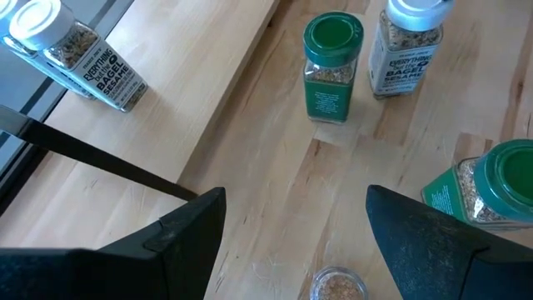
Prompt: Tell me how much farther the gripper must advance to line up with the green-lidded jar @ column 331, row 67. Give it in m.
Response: 0.115

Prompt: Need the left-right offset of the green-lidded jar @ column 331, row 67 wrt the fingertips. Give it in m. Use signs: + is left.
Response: -0.037

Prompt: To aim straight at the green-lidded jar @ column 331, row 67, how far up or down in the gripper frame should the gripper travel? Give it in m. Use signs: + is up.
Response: +0.046

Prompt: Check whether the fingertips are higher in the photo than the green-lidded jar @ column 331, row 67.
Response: no

